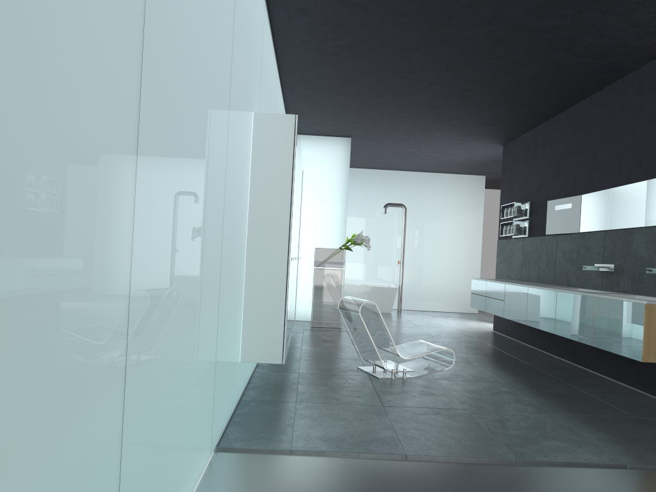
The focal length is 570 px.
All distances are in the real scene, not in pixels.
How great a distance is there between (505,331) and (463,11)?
6.90 meters

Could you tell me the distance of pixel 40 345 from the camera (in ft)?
4.06

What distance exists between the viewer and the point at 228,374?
431 centimetres

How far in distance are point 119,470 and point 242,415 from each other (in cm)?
287

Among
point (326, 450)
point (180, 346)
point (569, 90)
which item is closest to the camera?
point (180, 346)

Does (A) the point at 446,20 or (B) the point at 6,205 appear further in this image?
(A) the point at 446,20

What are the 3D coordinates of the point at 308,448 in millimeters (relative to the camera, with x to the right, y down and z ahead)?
(-135, 1314, 3920)

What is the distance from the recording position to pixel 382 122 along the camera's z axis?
33.3 ft

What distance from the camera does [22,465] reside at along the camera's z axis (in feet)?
3.89

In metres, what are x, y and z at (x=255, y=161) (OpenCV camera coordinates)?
(-0.64, -0.85, 5.02)

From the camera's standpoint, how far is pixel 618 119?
721 cm

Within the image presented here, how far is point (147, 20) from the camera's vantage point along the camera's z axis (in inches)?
73.5

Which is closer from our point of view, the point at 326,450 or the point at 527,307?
the point at 326,450

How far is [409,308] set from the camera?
608 inches

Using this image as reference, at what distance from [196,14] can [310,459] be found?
276 cm

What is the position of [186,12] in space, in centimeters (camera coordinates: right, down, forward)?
(-59, -104, 239)

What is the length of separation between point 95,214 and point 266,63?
4.85 meters

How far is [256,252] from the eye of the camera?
5022mm

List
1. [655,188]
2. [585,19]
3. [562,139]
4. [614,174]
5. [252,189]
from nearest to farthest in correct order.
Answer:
[252,189]
[585,19]
[655,188]
[614,174]
[562,139]

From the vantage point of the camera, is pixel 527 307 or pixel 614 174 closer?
pixel 614 174

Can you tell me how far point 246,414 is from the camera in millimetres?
4679

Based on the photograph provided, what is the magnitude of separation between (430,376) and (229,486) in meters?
3.80

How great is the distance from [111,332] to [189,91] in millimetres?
1282
